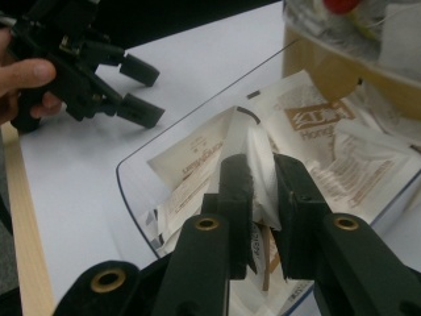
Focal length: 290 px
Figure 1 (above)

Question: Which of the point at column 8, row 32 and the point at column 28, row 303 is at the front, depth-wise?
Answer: The point at column 28, row 303 is closer to the camera.

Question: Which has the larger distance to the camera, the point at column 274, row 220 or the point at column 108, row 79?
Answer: The point at column 108, row 79 is deeper.

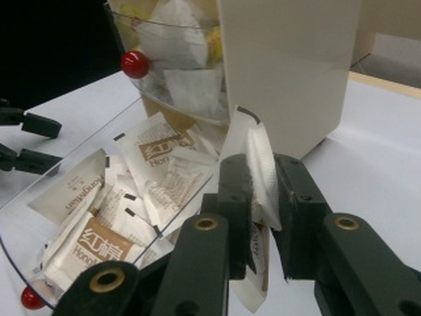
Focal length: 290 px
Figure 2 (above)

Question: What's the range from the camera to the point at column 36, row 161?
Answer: Its depth is about 0.310m.

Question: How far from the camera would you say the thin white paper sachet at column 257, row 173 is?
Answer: 0.094m, roughly.

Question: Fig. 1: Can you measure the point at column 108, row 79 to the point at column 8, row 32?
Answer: It comes to 0.121m.

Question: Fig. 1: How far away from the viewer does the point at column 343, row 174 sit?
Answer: I'd say 0.141m.

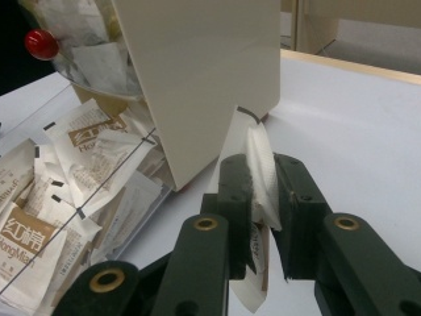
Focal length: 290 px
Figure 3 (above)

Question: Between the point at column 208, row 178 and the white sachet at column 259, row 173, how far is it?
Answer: About 0.173m.

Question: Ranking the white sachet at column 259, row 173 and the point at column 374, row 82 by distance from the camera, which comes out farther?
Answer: That would be the point at column 374, row 82.

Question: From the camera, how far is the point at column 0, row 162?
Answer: I'd say 0.234m.

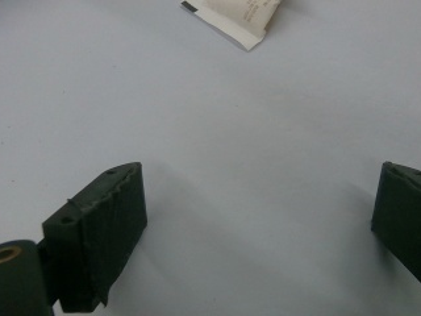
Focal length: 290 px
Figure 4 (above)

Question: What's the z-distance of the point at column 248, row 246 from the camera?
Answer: The camera is 0.098m from the point at column 248, row 246.

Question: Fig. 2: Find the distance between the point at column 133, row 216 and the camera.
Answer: The point at column 133, row 216 sits about 0.202m away.

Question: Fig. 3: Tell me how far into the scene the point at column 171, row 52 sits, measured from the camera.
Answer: Close to 0.178m.

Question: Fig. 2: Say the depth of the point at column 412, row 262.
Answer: The point at column 412, row 262 sits about 0.198m away.

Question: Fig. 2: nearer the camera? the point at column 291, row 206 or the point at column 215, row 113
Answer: The point at column 291, row 206 is closest.

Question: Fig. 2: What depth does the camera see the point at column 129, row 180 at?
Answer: I'd estimate 0.223m.

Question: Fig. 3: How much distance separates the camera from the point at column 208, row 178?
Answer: I'd estimate 0.266m.

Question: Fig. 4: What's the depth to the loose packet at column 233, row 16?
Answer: About 0.142m from the camera.

